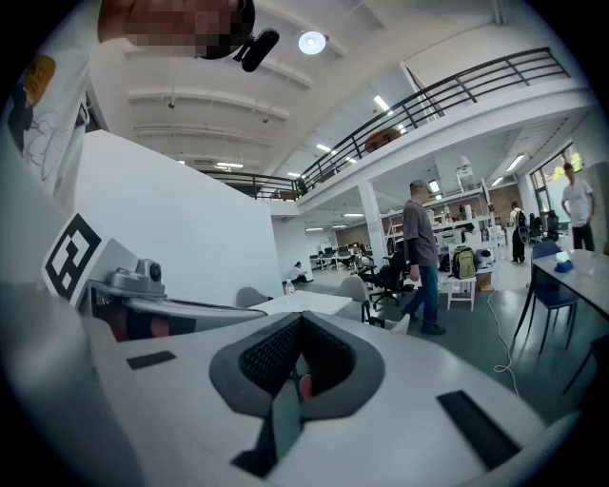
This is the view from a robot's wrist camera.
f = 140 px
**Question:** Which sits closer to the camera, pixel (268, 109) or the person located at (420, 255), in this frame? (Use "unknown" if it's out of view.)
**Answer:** person located at (420, 255)

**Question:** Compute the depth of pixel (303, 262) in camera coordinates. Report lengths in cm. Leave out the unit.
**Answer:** 608

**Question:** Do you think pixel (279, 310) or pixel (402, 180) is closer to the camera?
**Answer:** pixel (279, 310)

